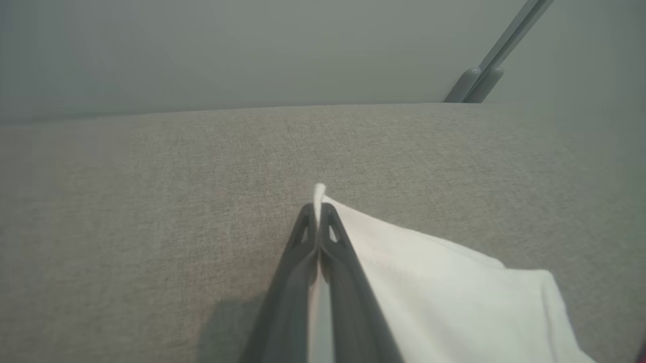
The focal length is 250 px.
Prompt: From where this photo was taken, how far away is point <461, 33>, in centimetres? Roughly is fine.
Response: 43 centimetres.

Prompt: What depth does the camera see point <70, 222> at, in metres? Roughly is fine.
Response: 0.10 metres.

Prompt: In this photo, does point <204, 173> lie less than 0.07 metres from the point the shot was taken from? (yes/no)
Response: No.

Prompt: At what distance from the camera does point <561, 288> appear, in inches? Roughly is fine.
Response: 5 inches.

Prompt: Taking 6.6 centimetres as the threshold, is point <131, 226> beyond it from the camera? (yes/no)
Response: Yes.

